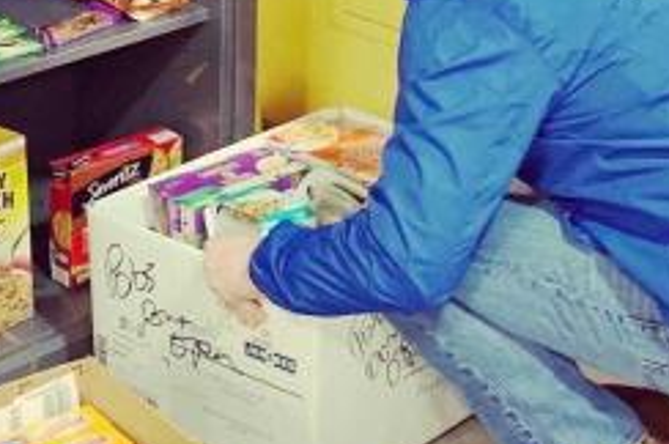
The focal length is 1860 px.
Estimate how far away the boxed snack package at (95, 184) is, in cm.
290.0
